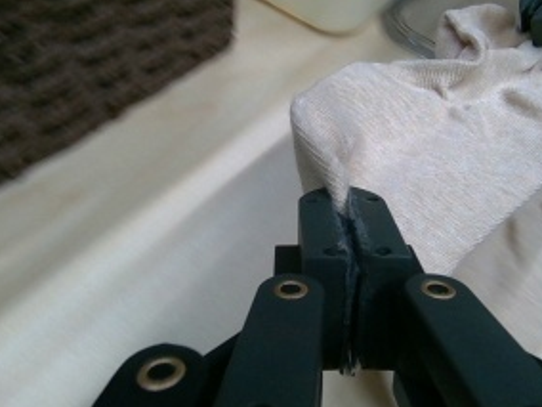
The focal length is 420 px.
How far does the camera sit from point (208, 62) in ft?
0.782

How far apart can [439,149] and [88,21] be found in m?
0.144

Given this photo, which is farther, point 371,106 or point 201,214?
point 201,214

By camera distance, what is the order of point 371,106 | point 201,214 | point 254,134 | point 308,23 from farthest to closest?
point 308,23, point 254,134, point 201,214, point 371,106

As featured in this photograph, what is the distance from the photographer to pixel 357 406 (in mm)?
149

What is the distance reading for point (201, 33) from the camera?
218 mm

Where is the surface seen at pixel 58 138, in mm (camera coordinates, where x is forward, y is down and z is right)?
(189, -29, -93)

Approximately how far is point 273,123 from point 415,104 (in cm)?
8.3

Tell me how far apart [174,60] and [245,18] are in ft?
0.243

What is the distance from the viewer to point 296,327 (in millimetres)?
63

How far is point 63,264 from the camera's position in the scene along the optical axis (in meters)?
0.170

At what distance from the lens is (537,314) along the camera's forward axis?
0.170 meters

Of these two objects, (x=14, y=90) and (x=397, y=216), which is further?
(x=14, y=90)

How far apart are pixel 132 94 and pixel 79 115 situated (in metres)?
0.028

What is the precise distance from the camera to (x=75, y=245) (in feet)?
0.573

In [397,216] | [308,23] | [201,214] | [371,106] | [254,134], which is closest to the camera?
[397,216]

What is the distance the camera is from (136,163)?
19.8 centimetres

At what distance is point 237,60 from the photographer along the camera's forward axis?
0.794ft

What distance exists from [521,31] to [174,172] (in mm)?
169

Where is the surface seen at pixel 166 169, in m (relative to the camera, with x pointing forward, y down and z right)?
(0.198, -0.016, -0.048)

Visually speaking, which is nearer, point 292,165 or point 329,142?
point 329,142

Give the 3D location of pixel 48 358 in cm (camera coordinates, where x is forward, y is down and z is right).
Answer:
(15.2, 5.4, -7.8)

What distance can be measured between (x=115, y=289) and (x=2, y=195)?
6.6cm
